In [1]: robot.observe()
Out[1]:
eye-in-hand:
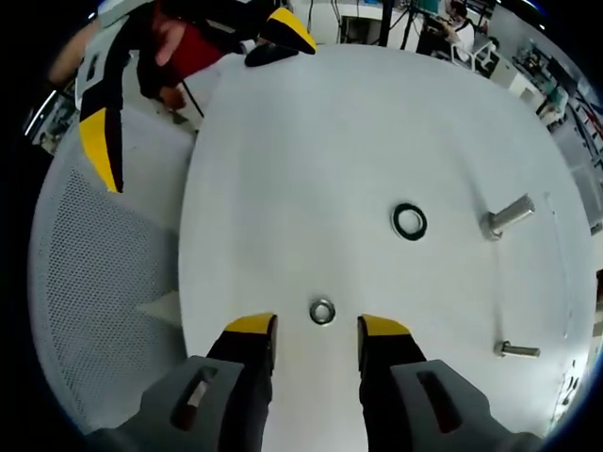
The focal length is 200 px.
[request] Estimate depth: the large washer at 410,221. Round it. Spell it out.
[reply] Fifteen centimetres
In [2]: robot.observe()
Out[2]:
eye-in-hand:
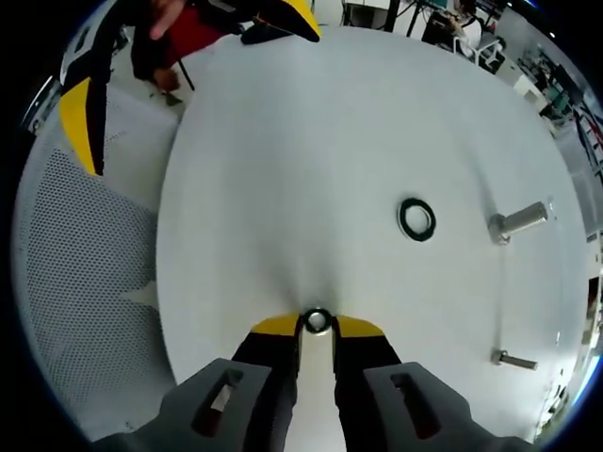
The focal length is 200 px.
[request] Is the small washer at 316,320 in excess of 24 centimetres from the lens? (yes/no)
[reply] No
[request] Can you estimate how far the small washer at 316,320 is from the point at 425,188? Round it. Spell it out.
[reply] Thirteen centimetres
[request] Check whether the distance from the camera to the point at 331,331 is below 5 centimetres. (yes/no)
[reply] No
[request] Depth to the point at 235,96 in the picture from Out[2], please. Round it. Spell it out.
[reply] Seventeen centimetres
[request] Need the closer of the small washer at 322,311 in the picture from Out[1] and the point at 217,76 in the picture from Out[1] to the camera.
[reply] The small washer at 322,311 in the picture from Out[1]
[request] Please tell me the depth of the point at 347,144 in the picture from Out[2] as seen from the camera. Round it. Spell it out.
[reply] Fifteen centimetres
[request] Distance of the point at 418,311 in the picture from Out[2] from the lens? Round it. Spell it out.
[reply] Twelve centimetres
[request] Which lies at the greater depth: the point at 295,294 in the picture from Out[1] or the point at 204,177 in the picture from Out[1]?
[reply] The point at 204,177 in the picture from Out[1]
